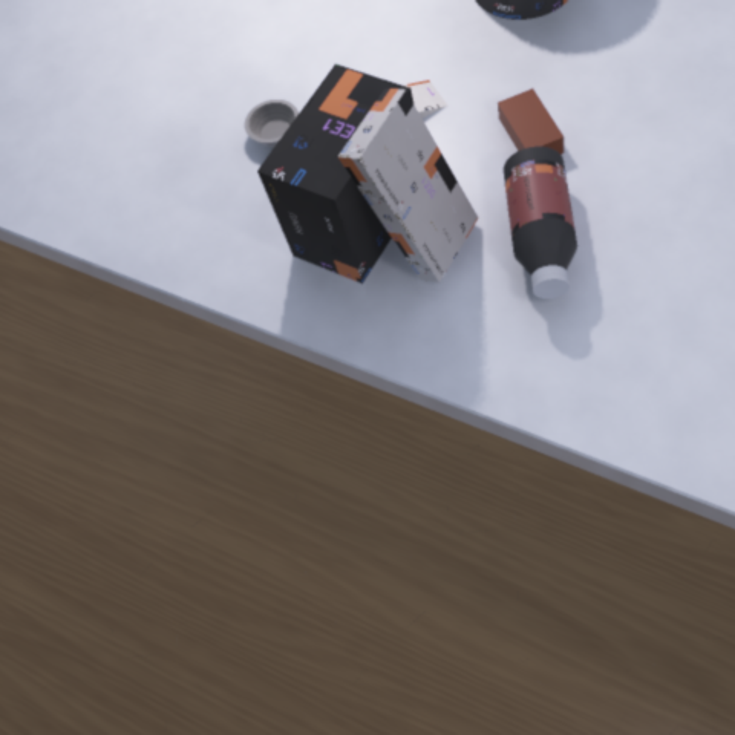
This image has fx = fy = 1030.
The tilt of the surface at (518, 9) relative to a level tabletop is 82 deg.
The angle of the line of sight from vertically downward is 30 deg.
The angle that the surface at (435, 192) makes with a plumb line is 20 deg.
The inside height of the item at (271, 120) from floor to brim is 0.016 m.
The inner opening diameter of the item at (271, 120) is 0.046 m.
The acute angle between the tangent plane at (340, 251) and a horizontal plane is 90 deg.
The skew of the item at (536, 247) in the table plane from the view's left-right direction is 88 deg.
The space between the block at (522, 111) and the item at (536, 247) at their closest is 0.022 m.
